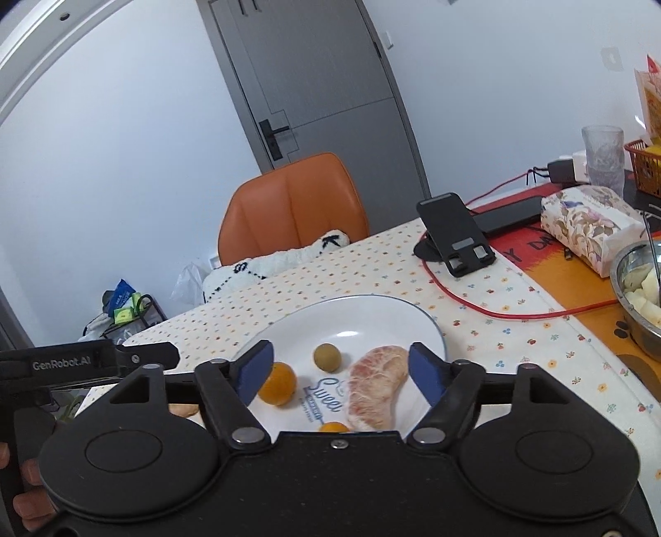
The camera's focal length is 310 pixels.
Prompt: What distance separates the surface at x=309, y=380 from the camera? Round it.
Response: ~11 in

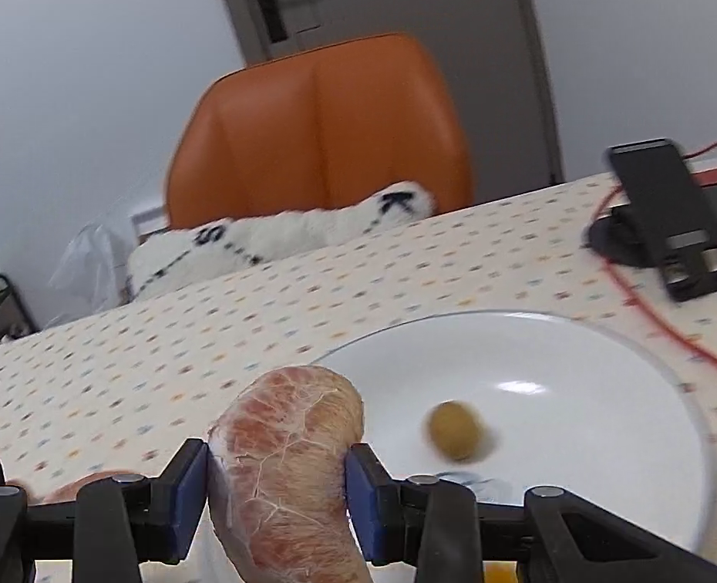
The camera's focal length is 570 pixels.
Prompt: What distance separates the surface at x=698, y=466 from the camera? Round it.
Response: ~7 in

